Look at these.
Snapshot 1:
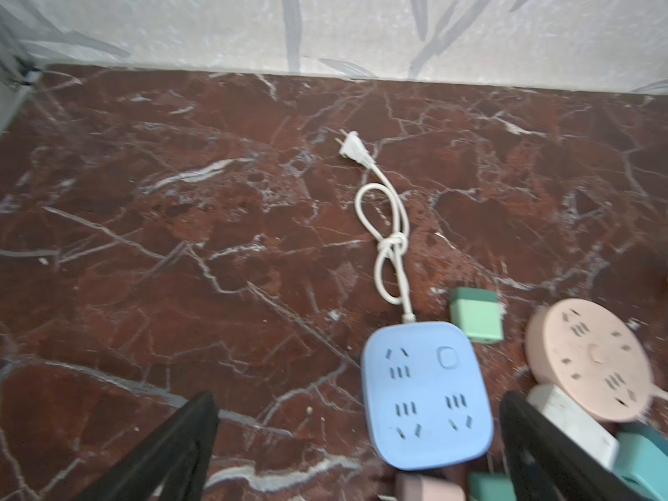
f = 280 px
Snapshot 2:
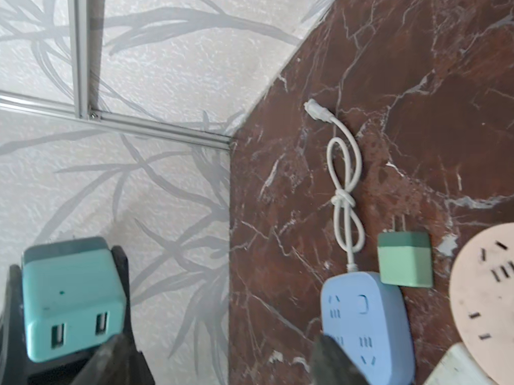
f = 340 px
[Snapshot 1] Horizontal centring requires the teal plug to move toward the left.
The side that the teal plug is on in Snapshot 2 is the left.
